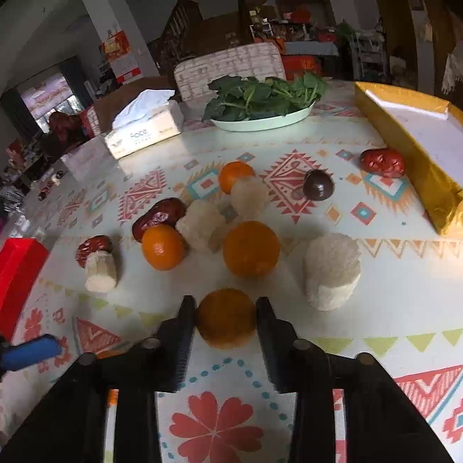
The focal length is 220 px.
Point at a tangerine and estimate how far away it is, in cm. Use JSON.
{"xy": [226, 319], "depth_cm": 10.1}
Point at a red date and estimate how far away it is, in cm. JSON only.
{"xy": [383, 162], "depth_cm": 14.3}
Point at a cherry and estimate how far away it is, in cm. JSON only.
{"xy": [318, 185], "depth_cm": 14.9}
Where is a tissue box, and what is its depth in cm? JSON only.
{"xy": [145, 128], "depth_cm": 31.5}
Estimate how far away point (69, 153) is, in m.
0.713
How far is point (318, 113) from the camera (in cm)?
26.5
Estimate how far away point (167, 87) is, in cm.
67.8
